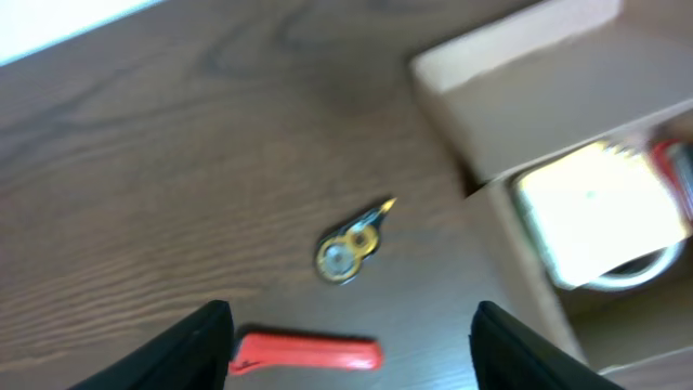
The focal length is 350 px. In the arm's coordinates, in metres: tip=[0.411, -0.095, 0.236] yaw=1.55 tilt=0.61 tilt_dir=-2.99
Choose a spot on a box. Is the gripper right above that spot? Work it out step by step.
Box: pixel (531, 260)
Spot straight below the gripper: (378, 268)
Gap right in the image ~ 0.102 m
Gap up in the image ~ 0.012 m
Image right, in the arm's axes = (cos(yaw), sin(yaw)) = (cos(1.55), sin(1.55)) = (0.021, 1.000)
Image up, in the arm's axes = (-sin(yaw), cos(yaw)) = (-1.000, 0.021)
Move = gap right * image right + gap up * image up = 0.102 * (0.021, 1.000) + 0.012 * (-1.000, 0.021) = (-0.010, 0.102) m
New position = tip + move = (0.411, -0.095) + (-0.010, 0.102) = (0.401, 0.007) m
Distance to move = sqrt((-0.010)**2 + 0.102**2) = 0.102 m
Lined up (within 0.02 m)? 0.102 >= 0.02, so no
